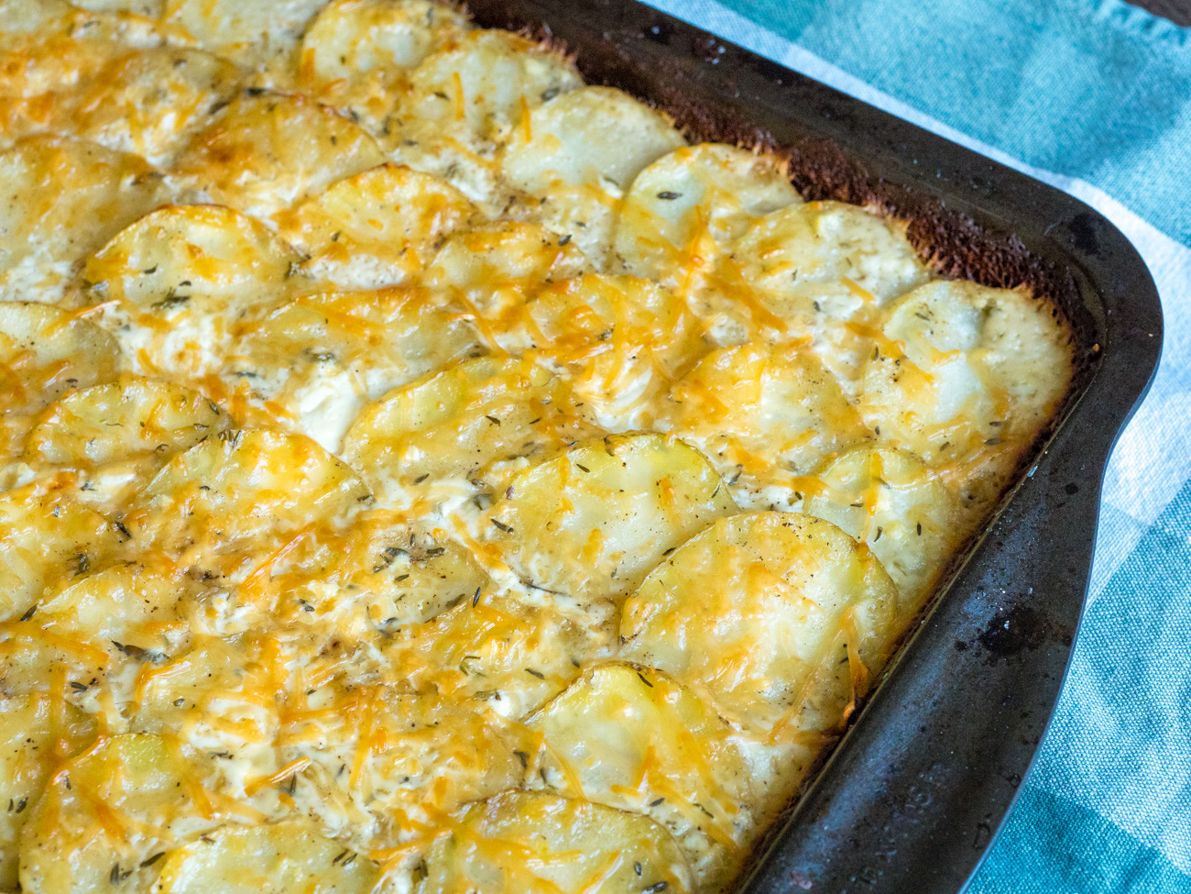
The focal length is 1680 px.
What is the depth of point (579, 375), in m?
0.398
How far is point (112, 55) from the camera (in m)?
0.457
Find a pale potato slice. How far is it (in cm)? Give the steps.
Pixel: (763, 612)
Edges: (620, 634), (897, 596)
Apparent size = √((897 − 620)² + (634 − 596)²) = 280 px
True size ≈ 6.0 cm
Distance = focal length × true size / apparent size = 1680 × 6.0 / 280 = 36.0 cm
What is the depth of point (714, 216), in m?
0.420
